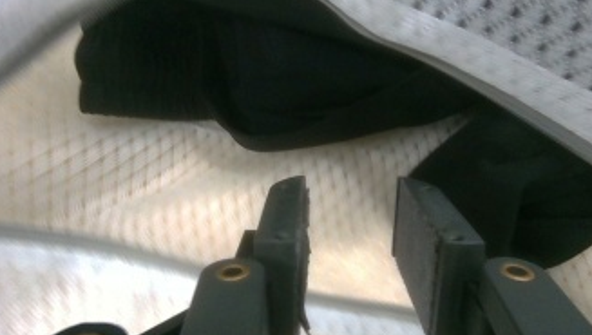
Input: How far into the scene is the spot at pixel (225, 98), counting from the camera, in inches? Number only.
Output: 6.6
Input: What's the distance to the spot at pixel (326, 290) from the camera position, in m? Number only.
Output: 0.159
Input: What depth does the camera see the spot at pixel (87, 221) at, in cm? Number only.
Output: 17.5
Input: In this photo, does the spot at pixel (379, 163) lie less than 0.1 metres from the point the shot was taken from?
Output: no
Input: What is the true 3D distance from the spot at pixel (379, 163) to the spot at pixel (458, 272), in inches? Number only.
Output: 3.8
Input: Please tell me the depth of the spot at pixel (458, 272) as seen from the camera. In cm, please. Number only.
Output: 7.1
